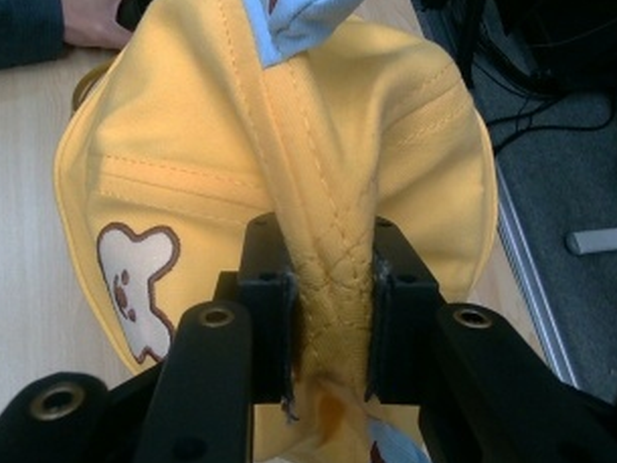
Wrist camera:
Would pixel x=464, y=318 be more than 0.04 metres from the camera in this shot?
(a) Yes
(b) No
(a) Yes
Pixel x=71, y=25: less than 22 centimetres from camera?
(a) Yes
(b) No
(b) No
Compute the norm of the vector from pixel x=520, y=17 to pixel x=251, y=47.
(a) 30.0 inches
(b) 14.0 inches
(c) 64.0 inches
(c) 64.0 inches
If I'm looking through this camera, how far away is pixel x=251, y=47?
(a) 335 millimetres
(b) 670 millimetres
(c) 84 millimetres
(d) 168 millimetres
(c) 84 millimetres
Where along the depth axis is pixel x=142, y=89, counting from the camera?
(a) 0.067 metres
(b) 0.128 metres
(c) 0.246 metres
(b) 0.128 metres
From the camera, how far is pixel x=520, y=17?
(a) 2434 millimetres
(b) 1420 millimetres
(b) 1420 millimetres
